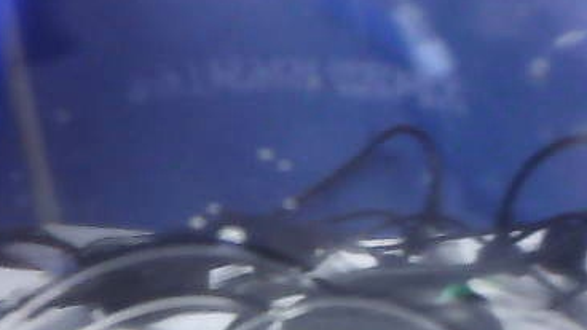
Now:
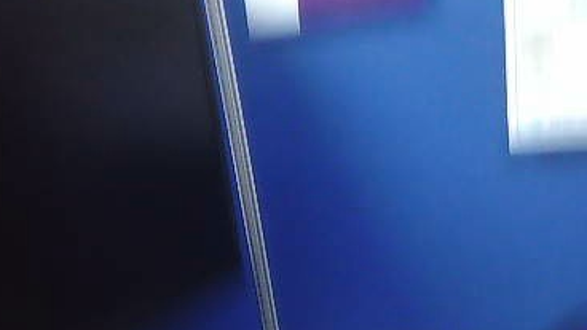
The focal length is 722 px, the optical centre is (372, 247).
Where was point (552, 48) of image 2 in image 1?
out of view
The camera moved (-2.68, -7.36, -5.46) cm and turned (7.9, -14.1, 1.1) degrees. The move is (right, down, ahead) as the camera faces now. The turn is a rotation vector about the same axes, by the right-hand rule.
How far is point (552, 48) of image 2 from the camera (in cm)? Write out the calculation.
Same point in image 1: out of view, so can't triangulate
Depth: about 50.8 cm
